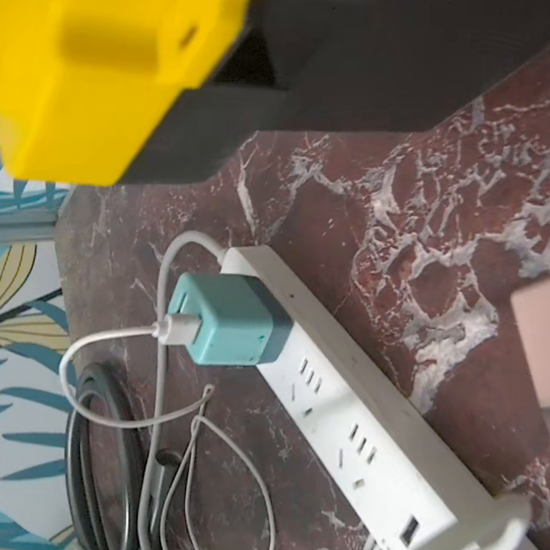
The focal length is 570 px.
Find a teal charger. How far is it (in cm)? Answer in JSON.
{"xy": [246, 324], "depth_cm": 26.2}
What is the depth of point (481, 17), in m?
0.155
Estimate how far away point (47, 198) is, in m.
0.753
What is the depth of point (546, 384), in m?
0.161
